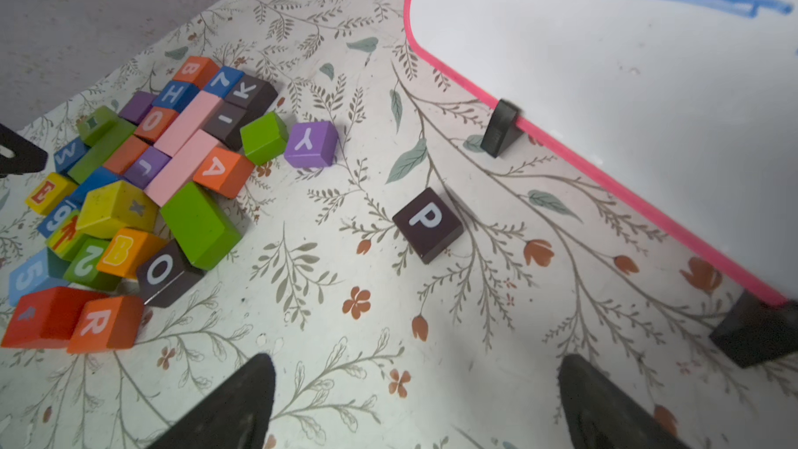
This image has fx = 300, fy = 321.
does the block at pixel (222,169) fall within 10 cm of gripper tips
(1) Yes (2) No
(2) No
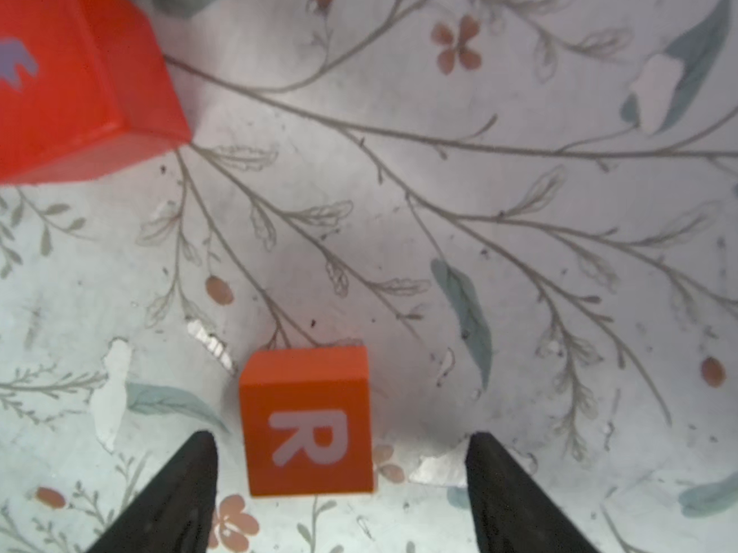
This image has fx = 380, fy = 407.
does the bird at pixel (0,65) fall within 20 cm of gripper tips
(1) Yes (2) No
(1) Yes
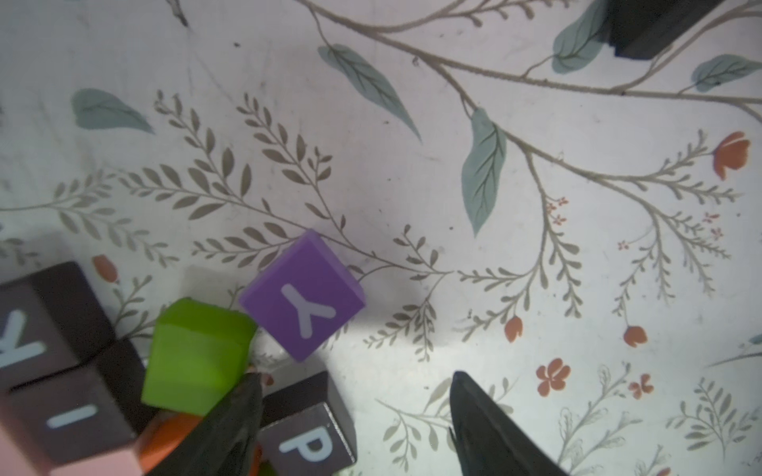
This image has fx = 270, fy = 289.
does the green block at pixel (198,354) fall within 4 cm of gripper tips
(1) No (2) Yes
(1) No
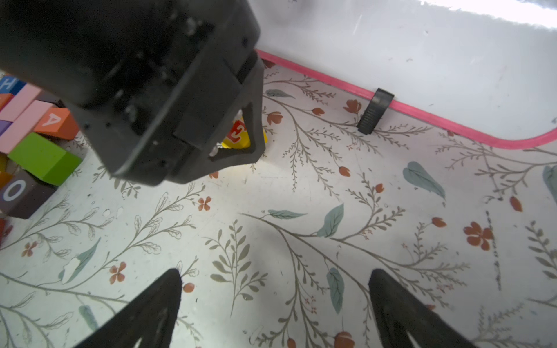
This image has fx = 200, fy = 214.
does the green block at pixel (45,157) fall within 10 cm of gripper tips
(1) Yes (2) No
(2) No
